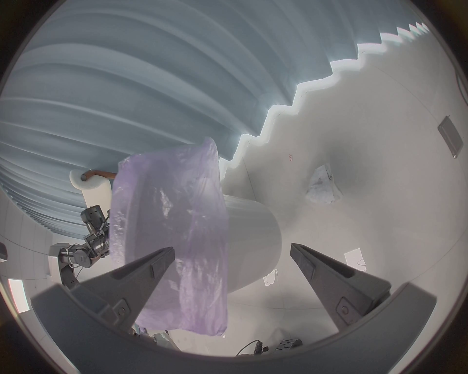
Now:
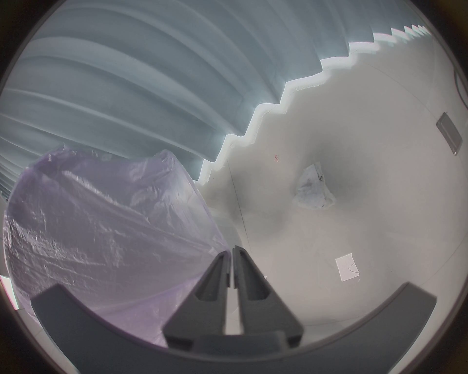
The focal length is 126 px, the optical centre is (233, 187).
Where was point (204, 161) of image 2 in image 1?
[221, 159]
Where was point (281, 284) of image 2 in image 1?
[295, 271]
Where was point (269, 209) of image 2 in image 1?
[284, 204]
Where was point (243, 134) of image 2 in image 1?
[258, 134]
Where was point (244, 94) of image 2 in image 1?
[258, 97]
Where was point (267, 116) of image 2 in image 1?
[280, 117]
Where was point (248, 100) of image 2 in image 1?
[262, 102]
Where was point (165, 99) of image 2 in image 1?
[184, 103]
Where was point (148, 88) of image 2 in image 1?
[168, 93]
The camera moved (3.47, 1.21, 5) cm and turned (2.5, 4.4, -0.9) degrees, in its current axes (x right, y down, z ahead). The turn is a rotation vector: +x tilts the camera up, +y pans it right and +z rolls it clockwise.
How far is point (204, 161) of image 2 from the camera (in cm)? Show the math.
Same point in image 1: (221, 159)
Lens distortion: small
Corrected for the turn = (221, 159) rotated by (-2.5, -4.4, 0.9) degrees = (212, 164)
Shift in x = 212 - 204 = 8 px, too small to triangulate
Depth by eye ≈ 75.1 cm
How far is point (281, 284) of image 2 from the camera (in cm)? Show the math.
Same point in image 1: (295, 271)
Lens distortion: too large to triangulate
Depth by eye ≈ 31.7 cm
